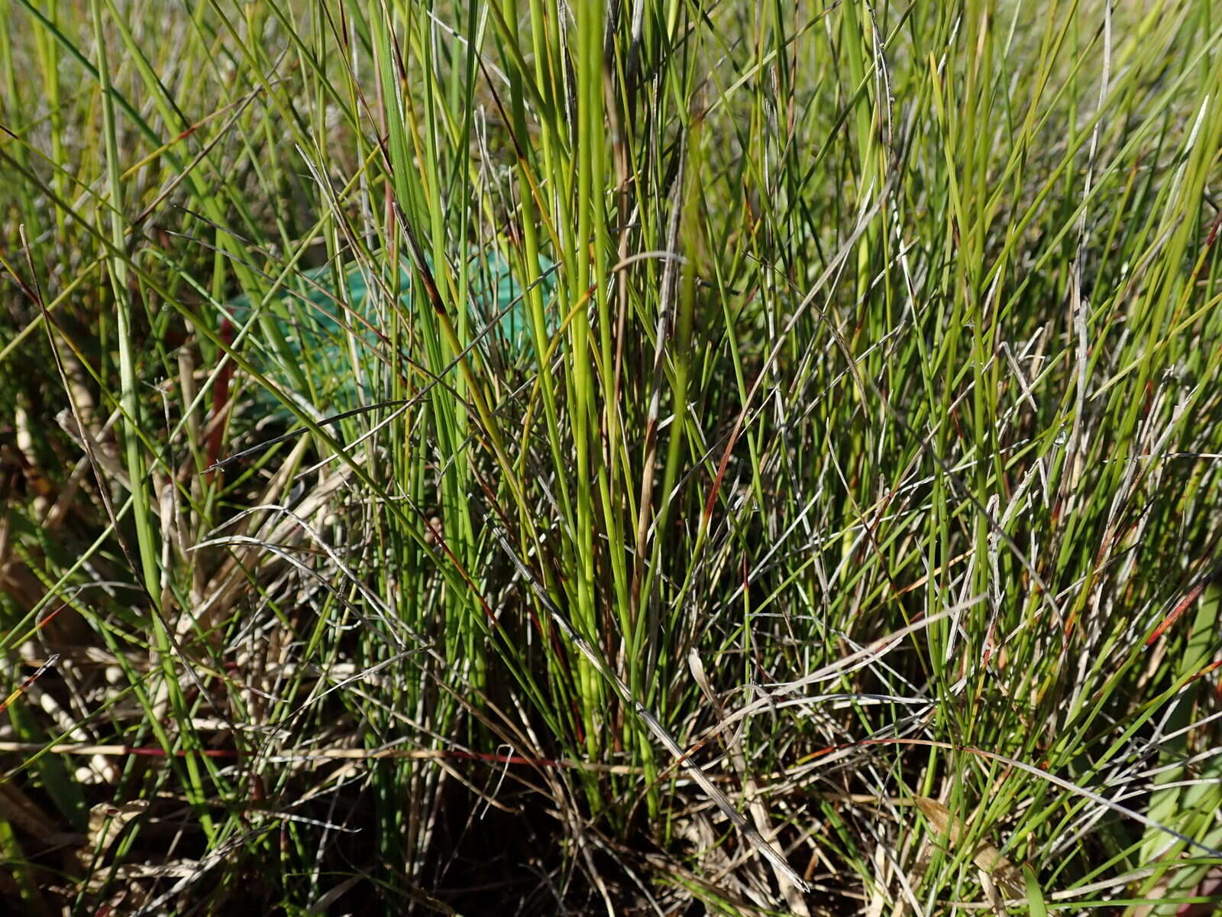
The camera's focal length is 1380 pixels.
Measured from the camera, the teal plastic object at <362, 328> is 30.9 inches away.
